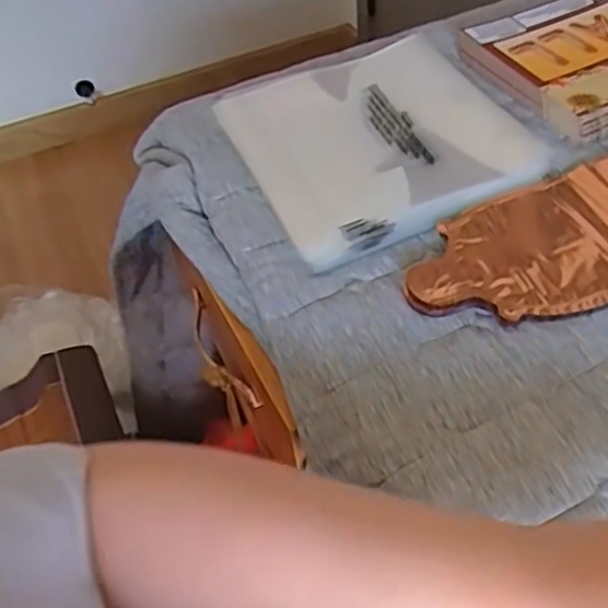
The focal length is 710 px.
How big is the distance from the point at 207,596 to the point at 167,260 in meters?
0.428

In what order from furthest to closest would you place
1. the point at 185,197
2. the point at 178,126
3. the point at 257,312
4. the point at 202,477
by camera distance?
the point at 178,126, the point at 185,197, the point at 257,312, the point at 202,477

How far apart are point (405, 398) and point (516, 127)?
0.304m

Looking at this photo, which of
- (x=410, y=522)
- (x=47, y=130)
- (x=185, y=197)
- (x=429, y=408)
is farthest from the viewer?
(x=47, y=130)

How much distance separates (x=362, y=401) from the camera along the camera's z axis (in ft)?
1.461

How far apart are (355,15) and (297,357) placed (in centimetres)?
161.1

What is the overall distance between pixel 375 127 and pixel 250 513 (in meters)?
0.356

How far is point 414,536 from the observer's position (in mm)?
334

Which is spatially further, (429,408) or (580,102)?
(580,102)

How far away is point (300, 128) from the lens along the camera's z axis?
0.613m

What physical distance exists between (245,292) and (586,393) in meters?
0.243

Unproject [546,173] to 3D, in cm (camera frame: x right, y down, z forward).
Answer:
(19.3, -10.4, 54.3)

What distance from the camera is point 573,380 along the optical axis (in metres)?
0.435

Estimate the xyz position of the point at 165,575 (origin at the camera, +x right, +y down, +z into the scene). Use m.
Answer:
(-0.064, 0.129, 0.372)

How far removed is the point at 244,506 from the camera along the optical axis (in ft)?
1.181

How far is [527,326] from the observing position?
462 mm

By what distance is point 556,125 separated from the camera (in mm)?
592

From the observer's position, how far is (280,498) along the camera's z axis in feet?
1.192

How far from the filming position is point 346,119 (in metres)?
0.604

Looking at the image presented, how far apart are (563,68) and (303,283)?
0.318 m

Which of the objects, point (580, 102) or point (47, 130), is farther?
point (47, 130)

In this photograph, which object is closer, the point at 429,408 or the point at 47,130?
the point at 429,408

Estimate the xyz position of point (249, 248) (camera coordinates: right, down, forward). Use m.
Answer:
(-0.039, -0.042, 0.533)
